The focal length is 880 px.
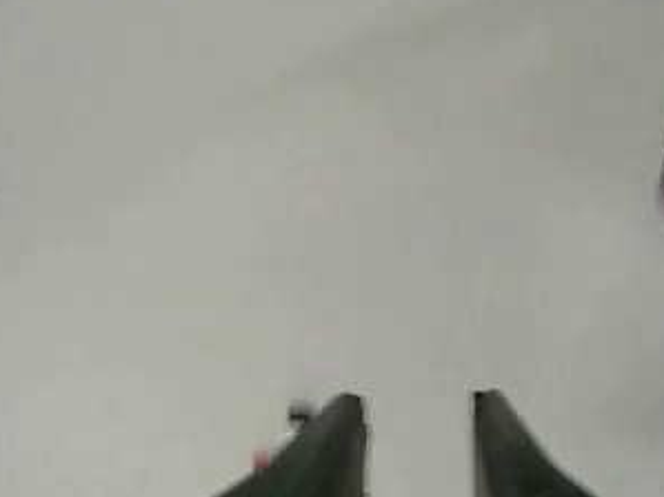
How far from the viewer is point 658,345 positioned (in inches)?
10.78

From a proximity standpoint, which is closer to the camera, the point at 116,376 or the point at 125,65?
the point at 116,376

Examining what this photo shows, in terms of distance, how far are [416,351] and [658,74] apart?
13.0cm

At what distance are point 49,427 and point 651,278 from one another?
0.273 m

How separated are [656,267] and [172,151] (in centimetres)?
22.3

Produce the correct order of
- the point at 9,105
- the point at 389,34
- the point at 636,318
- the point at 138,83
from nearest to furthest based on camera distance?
the point at 636,318
the point at 389,34
the point at 138,83
the point at 9,105

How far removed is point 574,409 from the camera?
284 millimetres

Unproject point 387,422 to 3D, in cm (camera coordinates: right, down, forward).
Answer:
(2.1, 6.4, 31.9)

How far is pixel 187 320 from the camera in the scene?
0.379 metres

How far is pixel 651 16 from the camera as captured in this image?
301mm

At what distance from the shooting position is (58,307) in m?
0.422

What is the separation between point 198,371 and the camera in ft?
1.215

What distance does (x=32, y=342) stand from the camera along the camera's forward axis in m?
0.426

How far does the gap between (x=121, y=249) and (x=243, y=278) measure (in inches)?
2.80

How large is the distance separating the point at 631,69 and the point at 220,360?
19.6 cm

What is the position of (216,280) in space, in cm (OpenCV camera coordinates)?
(-4.7, 1.4, 37.6)

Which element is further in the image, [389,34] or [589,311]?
[389,34]

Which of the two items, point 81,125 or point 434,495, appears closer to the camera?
point 434,495

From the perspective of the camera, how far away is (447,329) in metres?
0.315

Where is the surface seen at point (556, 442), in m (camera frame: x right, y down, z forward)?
(0.075, 0.065, 0.284)

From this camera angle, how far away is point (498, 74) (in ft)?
1.078

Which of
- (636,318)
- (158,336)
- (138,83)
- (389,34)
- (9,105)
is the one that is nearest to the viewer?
(636,318)

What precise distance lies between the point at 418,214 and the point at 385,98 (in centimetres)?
5.2
